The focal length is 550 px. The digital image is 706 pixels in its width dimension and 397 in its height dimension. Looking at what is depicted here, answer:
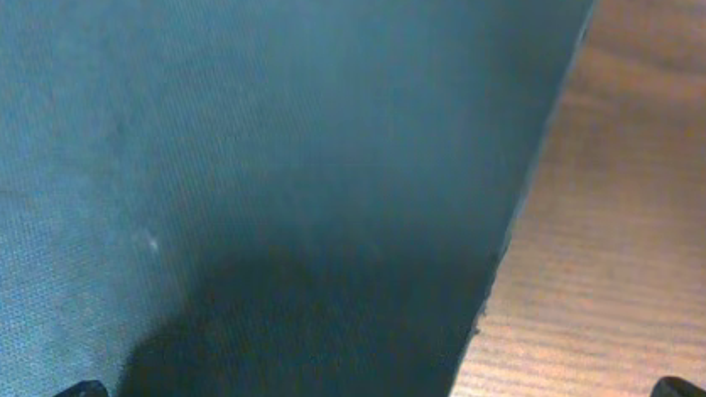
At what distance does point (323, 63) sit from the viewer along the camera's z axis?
0.416 feet

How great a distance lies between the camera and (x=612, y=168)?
217 mm

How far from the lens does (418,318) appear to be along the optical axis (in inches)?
4.43

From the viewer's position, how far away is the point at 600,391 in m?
0.20

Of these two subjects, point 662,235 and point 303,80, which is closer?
point 303,80

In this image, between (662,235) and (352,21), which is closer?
(352,21)

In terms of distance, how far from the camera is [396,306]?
0.11 meters

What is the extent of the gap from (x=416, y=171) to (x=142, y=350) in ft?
0.22

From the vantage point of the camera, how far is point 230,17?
0.13m

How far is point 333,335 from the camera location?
0.363ft

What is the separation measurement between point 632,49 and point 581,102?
0.03 meters

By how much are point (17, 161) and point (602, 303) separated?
7.76 inches

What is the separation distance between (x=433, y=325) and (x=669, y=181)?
0.505 feet

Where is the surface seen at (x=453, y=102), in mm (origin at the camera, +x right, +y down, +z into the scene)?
(23, -22, 127)

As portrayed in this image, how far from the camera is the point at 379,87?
0.13 m

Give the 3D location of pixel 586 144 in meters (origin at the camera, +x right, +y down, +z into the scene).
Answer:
(0.095, -0.022, 0.219)

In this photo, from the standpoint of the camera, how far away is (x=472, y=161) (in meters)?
0.12

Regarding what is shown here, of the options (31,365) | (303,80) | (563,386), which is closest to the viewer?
(31,365)

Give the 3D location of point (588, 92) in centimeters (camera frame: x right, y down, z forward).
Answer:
(9.6, -4.3, 22.2)

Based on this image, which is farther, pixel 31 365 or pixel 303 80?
pixel 303 80

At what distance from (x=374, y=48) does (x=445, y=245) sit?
49mm

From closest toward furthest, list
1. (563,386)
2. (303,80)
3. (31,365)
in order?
(31,365)
(303,80)
(563,386)

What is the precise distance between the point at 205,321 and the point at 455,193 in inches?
2.34
